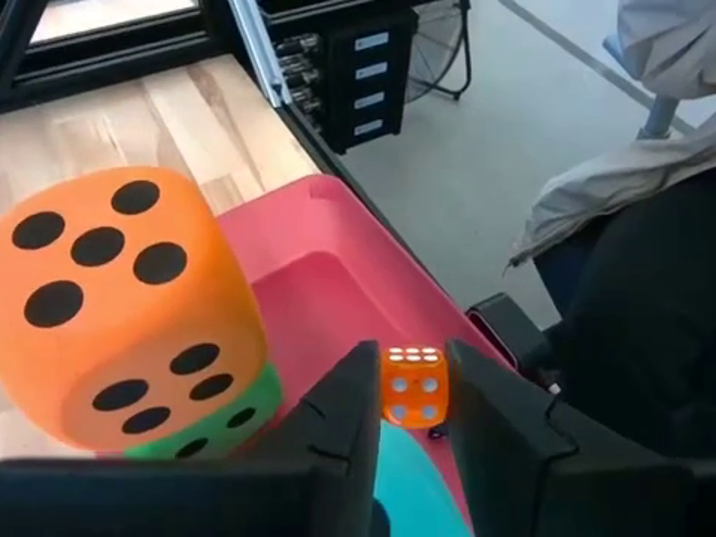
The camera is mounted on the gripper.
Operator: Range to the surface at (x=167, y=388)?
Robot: 6.7 in
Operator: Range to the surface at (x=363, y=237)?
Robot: 12.5 in
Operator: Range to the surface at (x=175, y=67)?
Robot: 19.5 in
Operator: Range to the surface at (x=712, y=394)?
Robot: 17.8 in
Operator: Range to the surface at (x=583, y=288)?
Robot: 22.1 in
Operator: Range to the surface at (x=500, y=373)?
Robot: 3.3 in
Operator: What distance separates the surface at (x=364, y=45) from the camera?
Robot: 22.8 in
